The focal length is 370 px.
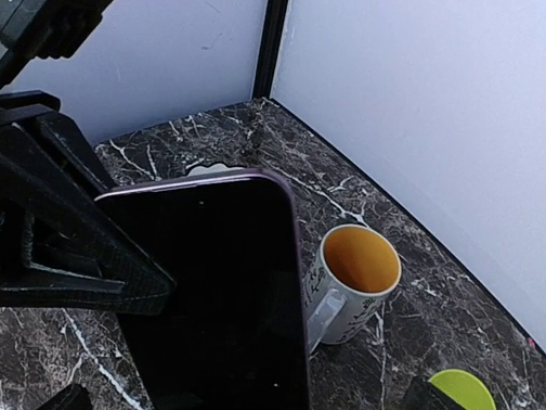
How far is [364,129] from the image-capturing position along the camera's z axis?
0.651 metres

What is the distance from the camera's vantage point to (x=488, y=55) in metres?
0.430

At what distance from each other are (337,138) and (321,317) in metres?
0.456

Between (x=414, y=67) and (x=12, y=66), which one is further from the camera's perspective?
(x=414, y=67)

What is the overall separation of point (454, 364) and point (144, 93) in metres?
0.672

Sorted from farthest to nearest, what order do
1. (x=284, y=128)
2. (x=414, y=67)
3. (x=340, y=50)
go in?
(x=284, y=128), (x=340, y=50), (x=414, y=67)

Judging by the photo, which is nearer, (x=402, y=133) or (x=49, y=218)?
(x=49, y=218)

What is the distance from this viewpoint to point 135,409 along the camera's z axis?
1.035ft

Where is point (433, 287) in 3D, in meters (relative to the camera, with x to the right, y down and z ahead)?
(0.237, 0.119, 0.502)

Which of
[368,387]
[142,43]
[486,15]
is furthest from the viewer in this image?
[142,43]

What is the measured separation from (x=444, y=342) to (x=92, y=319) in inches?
17.48

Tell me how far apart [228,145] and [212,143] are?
27mm

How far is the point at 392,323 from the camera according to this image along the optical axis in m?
0.447

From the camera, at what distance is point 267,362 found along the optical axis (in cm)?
13.2

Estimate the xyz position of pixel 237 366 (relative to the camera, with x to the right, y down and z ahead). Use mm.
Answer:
(-13, 61, 132)

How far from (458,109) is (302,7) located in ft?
1.182

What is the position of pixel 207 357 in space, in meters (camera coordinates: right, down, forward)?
(-0.024, 0.058, 0.131)

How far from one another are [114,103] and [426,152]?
543 millimetres

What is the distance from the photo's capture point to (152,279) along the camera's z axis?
0.370 feet

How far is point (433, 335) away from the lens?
443 millimetres

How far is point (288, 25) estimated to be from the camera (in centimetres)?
70.2

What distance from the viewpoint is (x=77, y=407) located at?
80mm
